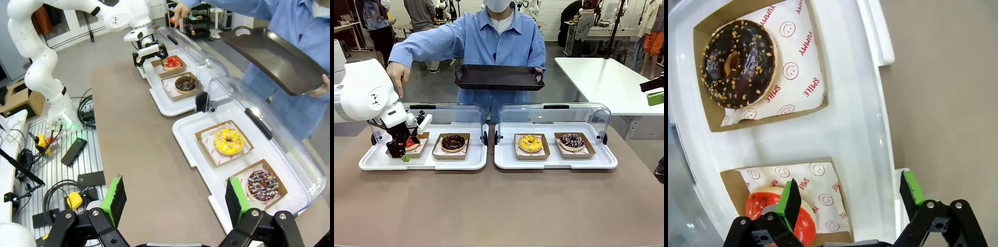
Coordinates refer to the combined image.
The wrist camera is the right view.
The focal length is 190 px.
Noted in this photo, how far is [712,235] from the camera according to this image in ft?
0.86

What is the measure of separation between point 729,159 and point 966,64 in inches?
12.07

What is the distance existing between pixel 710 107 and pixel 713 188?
0.14m

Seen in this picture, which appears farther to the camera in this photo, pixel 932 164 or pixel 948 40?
pixel 932 164

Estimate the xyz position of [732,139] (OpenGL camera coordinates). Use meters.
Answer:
(-0.125, -0.018, -0.212)

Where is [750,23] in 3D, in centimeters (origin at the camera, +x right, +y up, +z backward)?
(-8.1, 10.1, -15.1)

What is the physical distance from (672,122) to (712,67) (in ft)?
0.53

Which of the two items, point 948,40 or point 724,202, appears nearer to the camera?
point 948,40

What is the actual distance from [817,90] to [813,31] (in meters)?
0.06

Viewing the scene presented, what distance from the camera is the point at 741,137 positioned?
20.8 cm

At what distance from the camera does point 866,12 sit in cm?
13.8

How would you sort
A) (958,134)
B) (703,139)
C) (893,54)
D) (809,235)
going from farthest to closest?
(703,139)
(809,235)
(958,134)
(893,54)

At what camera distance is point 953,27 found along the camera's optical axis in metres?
0.15

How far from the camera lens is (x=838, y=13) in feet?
0.51

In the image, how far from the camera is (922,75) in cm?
16.5

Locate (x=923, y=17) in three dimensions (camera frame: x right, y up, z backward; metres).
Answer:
(0.092, 0.109, -0.151)

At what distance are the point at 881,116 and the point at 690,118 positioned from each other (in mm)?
260

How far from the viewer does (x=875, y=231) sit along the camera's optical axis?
200 millimetres

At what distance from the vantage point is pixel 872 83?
165 millimetres

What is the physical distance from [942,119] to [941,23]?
0.10m

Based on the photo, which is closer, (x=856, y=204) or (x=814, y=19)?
(x=814, y=19)

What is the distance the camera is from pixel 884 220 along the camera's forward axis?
194 mm

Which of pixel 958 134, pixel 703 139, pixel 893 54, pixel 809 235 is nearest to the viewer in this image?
pixel 893 54
